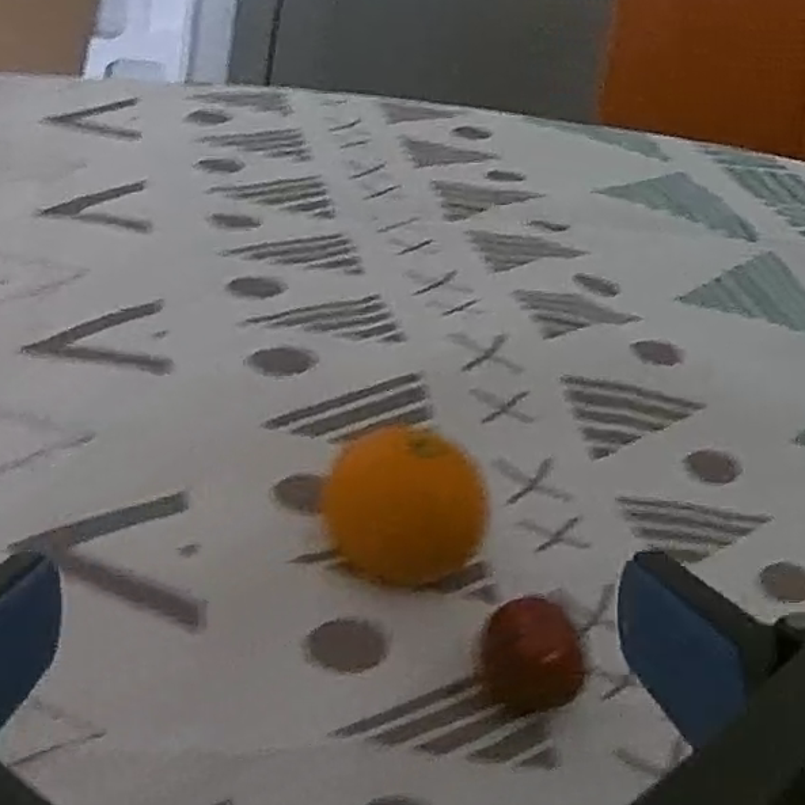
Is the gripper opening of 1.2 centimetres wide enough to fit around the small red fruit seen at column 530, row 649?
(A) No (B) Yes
A
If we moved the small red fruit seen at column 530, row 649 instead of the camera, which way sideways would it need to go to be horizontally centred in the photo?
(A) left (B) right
A
